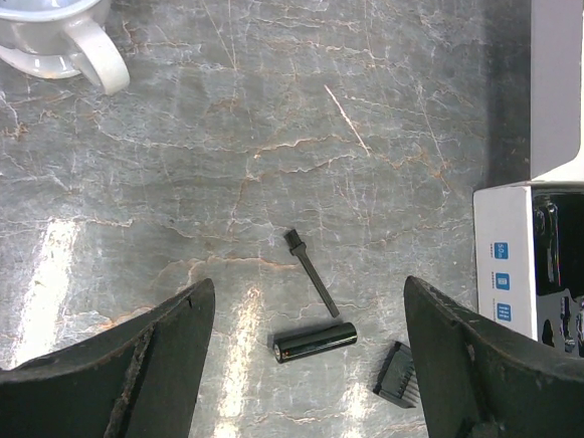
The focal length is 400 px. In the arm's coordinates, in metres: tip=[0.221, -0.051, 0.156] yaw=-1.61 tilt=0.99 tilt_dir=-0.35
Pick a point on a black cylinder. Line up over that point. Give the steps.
Black cylinder: pixel (300, 346)
Where the gripper would land: (221, 273)
Offset right in the image ~ 0.057 m
Offset up in the image ~ -0.055 m
Image right, in the arm's axes = (cos(yaw), sin(yaw)) = (cos(-1.61), sin(-1.61)) = (-0.039, -0.999)
Image up, in the arm's axes = (-sin(yaw), cos(yaw)) = (0.999, -0.039)
Move = offset right * image right + offset up * image up = 0.057 * (-0.039, -0.999) + (-0.055) * (0.999, -0.039) = (-0.057, -0.055) m
New position = tip + move = (0.221, -0.051) + (-0.057, -0.055) = (0.164, -0.106) m
Distance to move = sqrt((-0.057)**2 + (-0.055)**2) = 0.079 m
Lined up before moving (within 0.02 m)? 0.079 >= 0.02, so no
